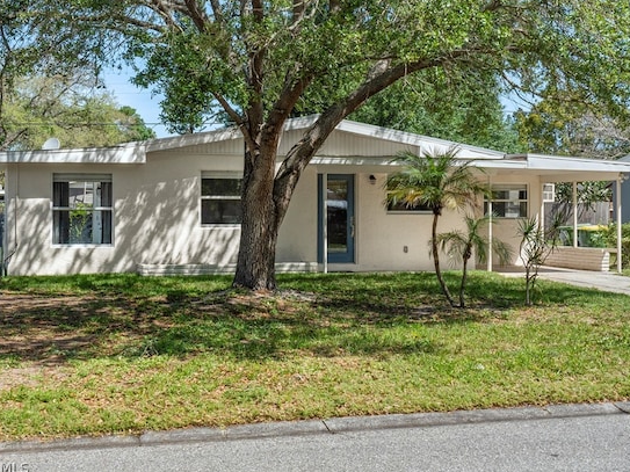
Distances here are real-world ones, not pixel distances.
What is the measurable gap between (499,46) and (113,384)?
6281mm

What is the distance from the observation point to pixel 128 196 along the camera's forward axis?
15130 mm

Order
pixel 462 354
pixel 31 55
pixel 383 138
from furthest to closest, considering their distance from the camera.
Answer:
pixel 383 138 → pixel 31 55 → pixel 462 354

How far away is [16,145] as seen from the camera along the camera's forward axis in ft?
114

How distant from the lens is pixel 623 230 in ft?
60.7

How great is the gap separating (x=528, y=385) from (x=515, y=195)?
12.9m

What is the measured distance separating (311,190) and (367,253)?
6.85 ft

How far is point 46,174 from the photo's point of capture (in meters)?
14.6

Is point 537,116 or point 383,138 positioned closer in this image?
point 537,116

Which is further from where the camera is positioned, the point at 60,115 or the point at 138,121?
the point at 138,121

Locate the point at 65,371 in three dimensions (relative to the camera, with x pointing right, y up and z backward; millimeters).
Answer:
(-2469, -1344, -6630)

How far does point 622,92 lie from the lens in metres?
9.31

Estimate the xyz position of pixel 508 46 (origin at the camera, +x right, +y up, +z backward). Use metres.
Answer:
(2.76, 2.69, -9.47)

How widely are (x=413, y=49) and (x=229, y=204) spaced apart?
8.42m

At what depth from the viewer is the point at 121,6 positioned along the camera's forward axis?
924cm

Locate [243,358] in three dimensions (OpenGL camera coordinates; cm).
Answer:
(-77, -132, -718)

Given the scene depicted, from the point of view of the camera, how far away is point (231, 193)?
15.7 m

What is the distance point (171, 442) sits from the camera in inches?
200

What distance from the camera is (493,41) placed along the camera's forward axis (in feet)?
28.7

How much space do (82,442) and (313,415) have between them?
183 centimetres

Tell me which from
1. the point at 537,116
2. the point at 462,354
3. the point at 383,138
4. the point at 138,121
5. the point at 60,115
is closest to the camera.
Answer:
the point at 462,354

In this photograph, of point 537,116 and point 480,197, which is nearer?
point 537,116

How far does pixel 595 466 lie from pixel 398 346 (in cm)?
342
